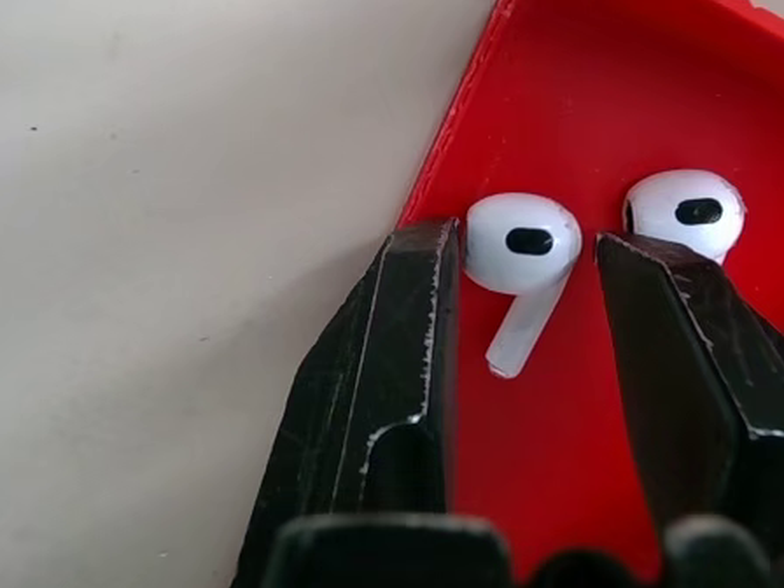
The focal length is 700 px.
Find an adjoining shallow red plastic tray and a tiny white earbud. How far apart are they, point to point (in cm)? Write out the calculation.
Adjoining shallow red plastic tray: at (620, 67), depth ≈ 10.3 cm
Tiny white earbud: at (690, 207), depth ≈ 10.1 cm
Gap in the image plane ≈ 2.3 cm
Depth gap = 10.3 - 10.1 = 0.2 cm
Distance = sqrt(gap in the image plane^2 + depth gap^2) = sqrt(2.3^2 + 0.2^2) = 2.3 cm
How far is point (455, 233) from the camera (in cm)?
10.1
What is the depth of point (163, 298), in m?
0.105
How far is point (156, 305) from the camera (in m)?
0.105
